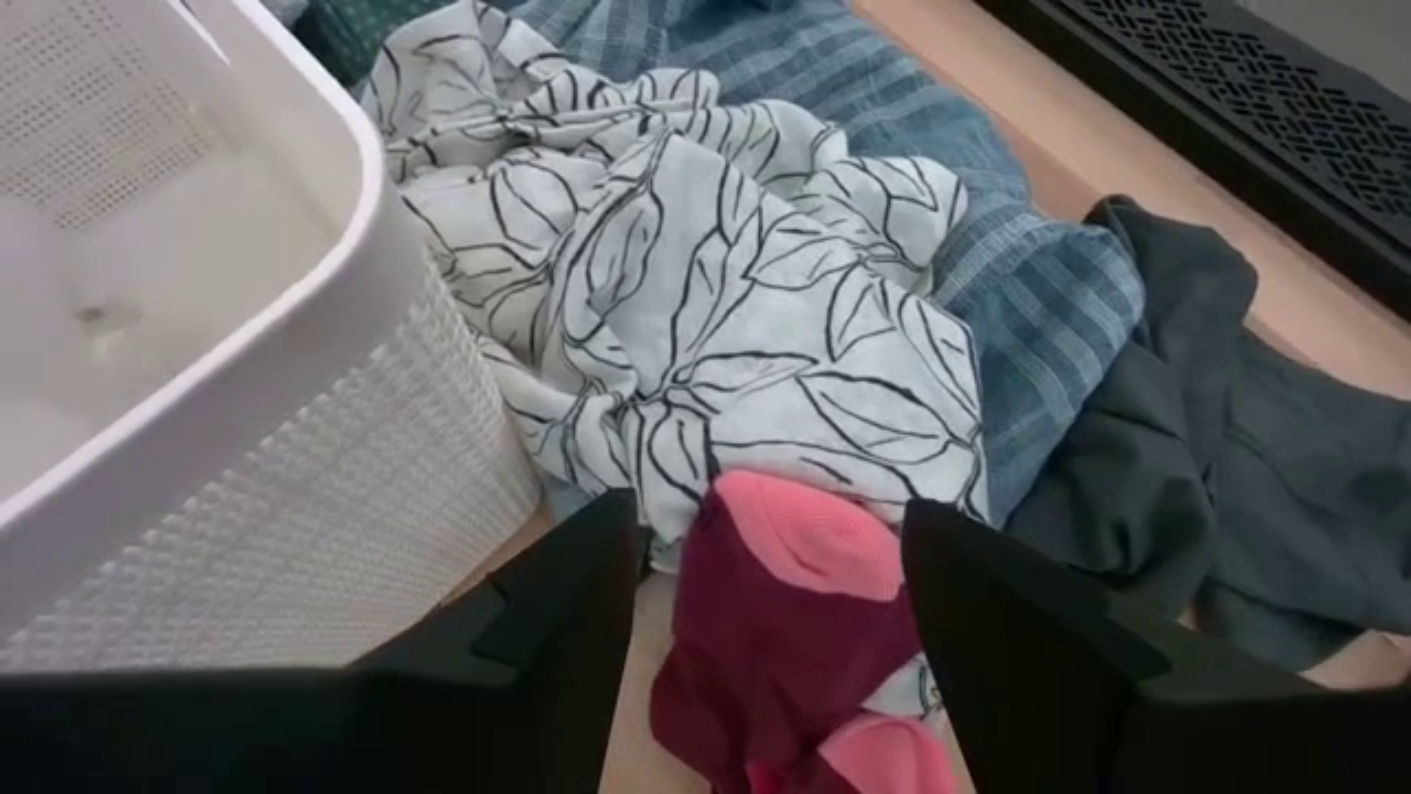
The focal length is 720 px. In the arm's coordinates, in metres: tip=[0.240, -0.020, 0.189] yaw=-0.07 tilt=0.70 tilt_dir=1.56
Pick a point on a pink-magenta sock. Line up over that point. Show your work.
Pink-magenta sock: pixel (794, 583)
Spot straight below the gripper: (762, 579)
Offset right in the image ≈ 0.008 m
Offset up in the image ≈ -0.001 m
Image right, in the arm's axes = (cos(yaw), sin(yaw)) = (cos(-0.07), sin(-0.07)) = (0.998, -0.070)
Image up, in the arm's axes = (-sin(yaw), cos(yaw)) = (0.070, 0.998)
Move = offset right × image right + offset up × image up = 0.008 × (0.998, -0.070) + (-0.001) × (0.070, 0.998) = (0.008, -0.002) m
Target = tip + move = (0.240, -0.020) + (0.008, -0.002) = (0.248, -0.022) m
Length of the move = √(0.008² + (-0.002)²) = 0.008 m
Lined up already (within 0.02 m)? 0.008 < 0.02, so yes
